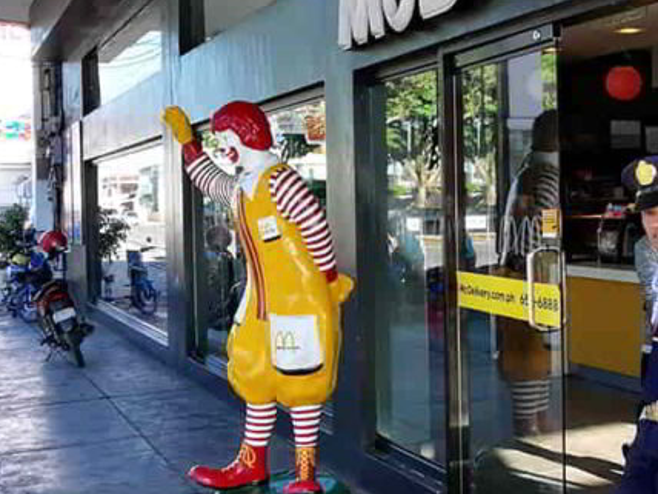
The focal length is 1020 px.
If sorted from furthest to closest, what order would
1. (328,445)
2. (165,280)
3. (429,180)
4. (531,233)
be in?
(165,280) → (328,445) → (429,180) → (531,233)

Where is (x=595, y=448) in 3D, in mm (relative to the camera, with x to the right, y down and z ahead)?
(1493, 1132, 5610)

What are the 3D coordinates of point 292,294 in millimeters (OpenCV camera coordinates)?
(-156, 214, 4696)

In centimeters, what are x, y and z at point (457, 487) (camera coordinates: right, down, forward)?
(62, 114, 487)

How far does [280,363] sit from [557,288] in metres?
1.39

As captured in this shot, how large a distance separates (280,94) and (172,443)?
2372 millimetres

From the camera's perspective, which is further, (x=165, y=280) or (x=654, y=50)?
(x=165, y=280)

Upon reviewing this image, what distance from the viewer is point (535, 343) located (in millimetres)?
4342

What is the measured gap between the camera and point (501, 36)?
14.2ft

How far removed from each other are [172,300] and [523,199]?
19.1ft

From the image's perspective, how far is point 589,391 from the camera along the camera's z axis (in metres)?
7.34

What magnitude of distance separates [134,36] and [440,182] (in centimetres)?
752

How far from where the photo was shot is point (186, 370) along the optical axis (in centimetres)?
927

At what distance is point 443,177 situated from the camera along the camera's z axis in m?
4.88

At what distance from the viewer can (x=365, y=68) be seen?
550cm

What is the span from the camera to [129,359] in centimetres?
1078

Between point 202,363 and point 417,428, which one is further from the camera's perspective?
point 202,363

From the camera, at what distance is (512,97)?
441 cm

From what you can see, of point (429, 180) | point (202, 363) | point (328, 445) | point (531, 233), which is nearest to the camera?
point (531, 233)

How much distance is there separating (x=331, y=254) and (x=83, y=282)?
35.7ft

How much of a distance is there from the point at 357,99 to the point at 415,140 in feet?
1.76

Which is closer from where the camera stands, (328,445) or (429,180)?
(429,180)

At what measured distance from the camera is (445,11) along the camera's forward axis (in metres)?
4.40
